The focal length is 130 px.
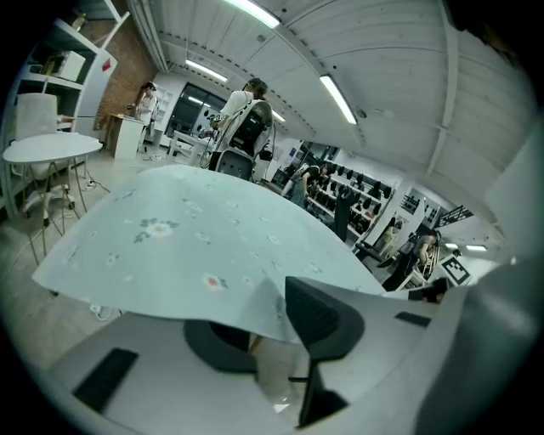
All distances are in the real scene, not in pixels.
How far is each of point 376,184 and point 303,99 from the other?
2.733m

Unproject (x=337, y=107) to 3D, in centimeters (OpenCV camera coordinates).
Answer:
(149.0, -247.2, 218.6)

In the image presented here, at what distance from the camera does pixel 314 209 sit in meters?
3.624

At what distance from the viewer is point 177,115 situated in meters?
3.266

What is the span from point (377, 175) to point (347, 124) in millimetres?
4784

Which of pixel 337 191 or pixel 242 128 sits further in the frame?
pixel 337 191

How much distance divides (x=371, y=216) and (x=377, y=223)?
0.477m

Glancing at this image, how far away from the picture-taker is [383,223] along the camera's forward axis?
2.467 m

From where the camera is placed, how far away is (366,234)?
2.671 m

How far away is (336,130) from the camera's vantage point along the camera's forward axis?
3209 mm

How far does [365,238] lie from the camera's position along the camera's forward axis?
8.837 feet

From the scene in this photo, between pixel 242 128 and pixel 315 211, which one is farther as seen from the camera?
pixel 315 211

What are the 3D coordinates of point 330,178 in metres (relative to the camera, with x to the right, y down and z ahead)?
(1.540, -0.993, 3.152)

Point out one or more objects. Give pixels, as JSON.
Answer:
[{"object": "tablecloth", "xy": [195, 238]}]

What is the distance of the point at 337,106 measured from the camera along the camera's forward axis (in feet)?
7.123

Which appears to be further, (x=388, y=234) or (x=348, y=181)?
(x=388, y=234)

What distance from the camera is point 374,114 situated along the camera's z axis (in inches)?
67.01

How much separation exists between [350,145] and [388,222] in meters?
2.663
